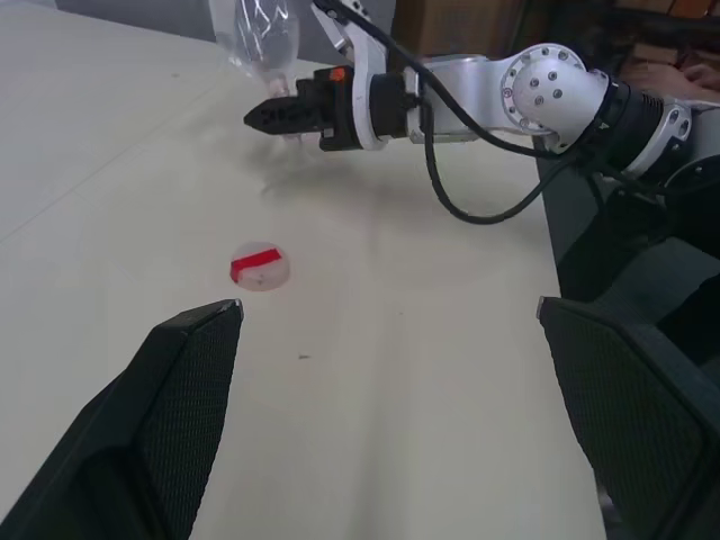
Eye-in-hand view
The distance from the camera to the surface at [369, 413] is 0.236 meters.
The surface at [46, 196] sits 0.334 meters from the camera.
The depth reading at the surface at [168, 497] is 0.064 meters.
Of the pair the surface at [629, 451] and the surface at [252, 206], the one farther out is the surface at [252, 206].
